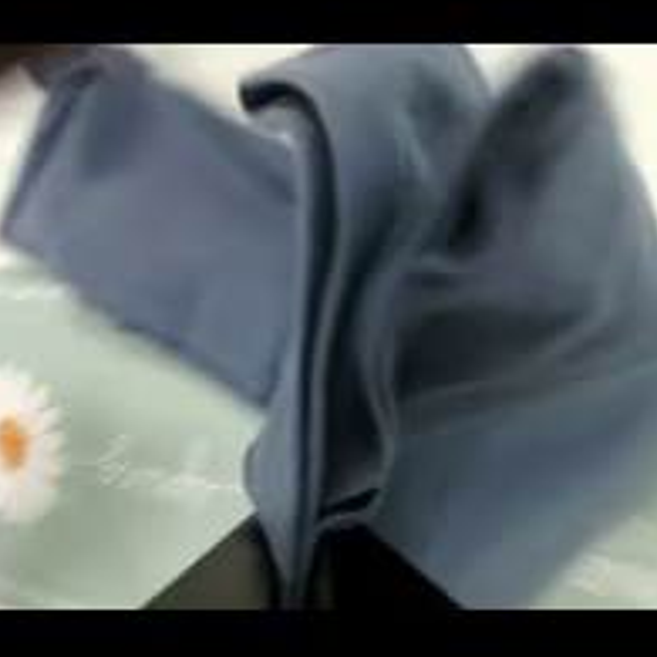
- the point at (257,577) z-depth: 144mm
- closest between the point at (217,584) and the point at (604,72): The point at (217,584)
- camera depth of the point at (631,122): 352mm
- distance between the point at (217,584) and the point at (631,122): 296mm
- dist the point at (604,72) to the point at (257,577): 298mm
